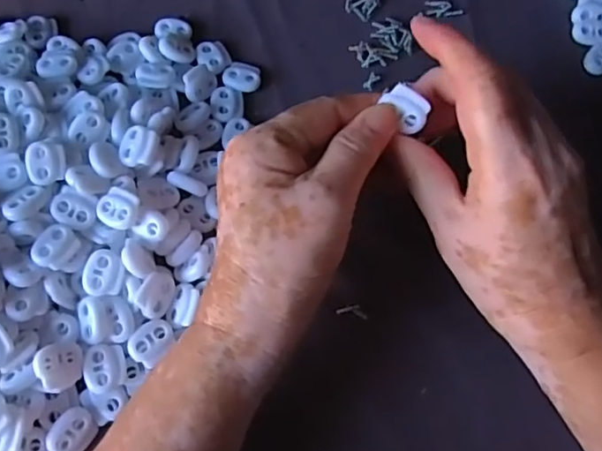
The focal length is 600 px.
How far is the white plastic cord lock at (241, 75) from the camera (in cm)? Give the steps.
Endpoints: (221, 77), (261, 77)
True size: about 2.3 cm
Size in the image = 261 - 221 = 40 px
Distance = focal length * true size / size in the image = 600 * 2.3 / 40 = 34.5 cm
